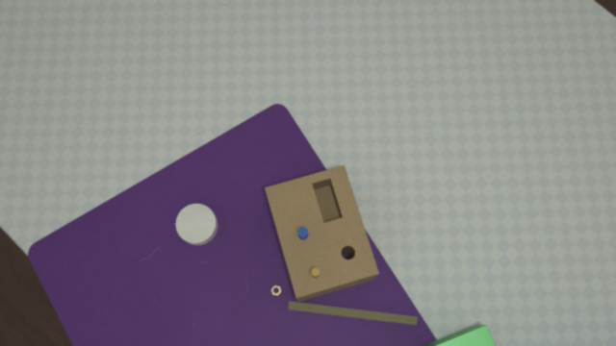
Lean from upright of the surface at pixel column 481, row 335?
90 degrees
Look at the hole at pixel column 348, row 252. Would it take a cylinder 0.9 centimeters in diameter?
yes
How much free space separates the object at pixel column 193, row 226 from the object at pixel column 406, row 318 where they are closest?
11.1 centimeters
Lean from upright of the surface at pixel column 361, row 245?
90 degrees
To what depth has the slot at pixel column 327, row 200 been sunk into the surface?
3.3 centimeters
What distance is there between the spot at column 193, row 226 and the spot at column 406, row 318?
25.3 centimeters
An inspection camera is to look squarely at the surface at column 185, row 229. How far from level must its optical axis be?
90 degrees
